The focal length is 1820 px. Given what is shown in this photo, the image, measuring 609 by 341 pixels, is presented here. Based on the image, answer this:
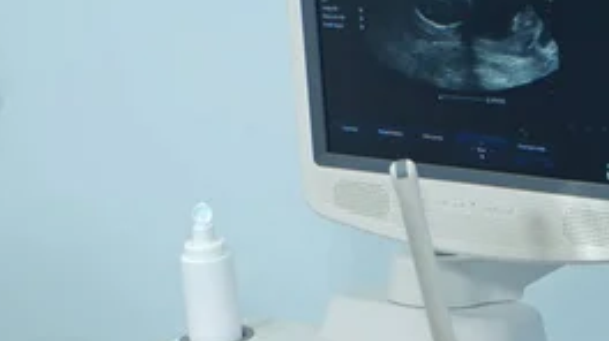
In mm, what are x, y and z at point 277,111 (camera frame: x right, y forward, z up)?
(-30, 2045, 66)

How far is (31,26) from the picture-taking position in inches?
89.2

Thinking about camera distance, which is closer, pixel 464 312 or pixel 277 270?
pixel 464 312

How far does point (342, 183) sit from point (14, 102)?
32.5 inches

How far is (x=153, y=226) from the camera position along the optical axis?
7.17 ft

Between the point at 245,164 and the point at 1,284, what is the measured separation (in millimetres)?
463

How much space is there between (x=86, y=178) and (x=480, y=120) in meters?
0.87

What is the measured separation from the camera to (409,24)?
4.87ft

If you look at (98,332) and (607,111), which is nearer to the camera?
(607,111)

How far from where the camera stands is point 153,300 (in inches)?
86.4

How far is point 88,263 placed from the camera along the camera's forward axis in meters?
2.26

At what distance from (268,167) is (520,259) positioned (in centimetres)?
63

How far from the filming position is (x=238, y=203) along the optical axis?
209 cm

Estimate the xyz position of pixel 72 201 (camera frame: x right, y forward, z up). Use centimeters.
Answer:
(-29, 226, -4)

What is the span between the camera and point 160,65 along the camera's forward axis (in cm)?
214

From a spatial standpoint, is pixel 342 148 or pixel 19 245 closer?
pixel 342 148

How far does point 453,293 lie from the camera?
1556 mm

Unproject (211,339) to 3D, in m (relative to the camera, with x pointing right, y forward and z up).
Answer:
(-0.08, 1.64, -0.15)

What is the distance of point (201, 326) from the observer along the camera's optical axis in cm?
164

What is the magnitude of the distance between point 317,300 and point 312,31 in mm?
565

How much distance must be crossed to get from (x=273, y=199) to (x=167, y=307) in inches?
8.7
